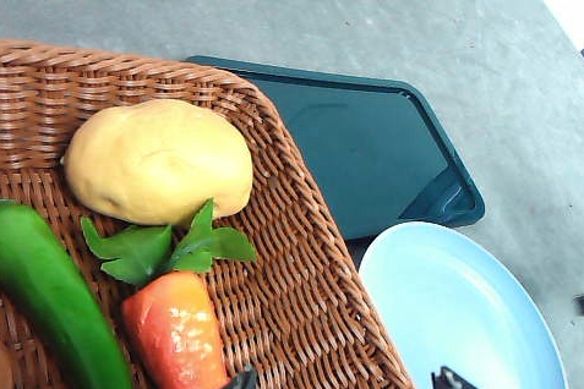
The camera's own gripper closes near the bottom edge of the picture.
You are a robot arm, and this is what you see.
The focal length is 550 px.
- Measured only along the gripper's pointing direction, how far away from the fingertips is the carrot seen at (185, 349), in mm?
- Approximately 109 millimetres.
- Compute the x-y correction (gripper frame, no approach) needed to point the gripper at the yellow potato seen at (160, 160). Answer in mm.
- Move the gripper 90 millimetres to the left and 29 millimetres up.
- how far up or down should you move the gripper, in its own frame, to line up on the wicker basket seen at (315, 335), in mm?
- The up/down offset of the wicker basket seen at (315, 335) from the tool axis, in the gripper's own frame, is 68 millimetres down.
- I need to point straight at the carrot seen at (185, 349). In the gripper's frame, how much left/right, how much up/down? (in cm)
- To line the gripper up with the carrot seen at (185, 349) in its own frame, it should move 7.3 centimetres to the left and 4.8 centimetres down.
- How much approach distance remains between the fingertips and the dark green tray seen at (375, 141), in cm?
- About 38.5 centimetres, forward only.
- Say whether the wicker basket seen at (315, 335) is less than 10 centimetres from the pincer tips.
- no
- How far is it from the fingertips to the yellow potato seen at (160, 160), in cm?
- It measures 18.2 centimetres.
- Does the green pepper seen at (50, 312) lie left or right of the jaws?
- It's left for the green pepper seen at (50, 312).
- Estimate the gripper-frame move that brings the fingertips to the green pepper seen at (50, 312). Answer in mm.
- Measured from the fingertips in the gripper frame, the green pepper seen at (50, 312) lies 123 millimetres to the left, 25 millimetres down and 97 millimetres forward.
